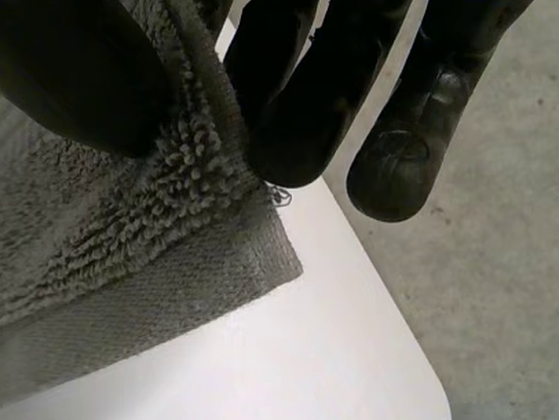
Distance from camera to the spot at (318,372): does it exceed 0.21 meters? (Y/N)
Y
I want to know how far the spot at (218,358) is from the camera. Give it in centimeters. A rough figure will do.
38 centimeters
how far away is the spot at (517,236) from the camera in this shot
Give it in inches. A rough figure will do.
26 inches
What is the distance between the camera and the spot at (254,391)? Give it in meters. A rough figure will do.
0.39 meters
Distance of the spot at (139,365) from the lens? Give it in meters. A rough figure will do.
0.32 meters
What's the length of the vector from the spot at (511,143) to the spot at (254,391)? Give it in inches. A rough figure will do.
17 inches
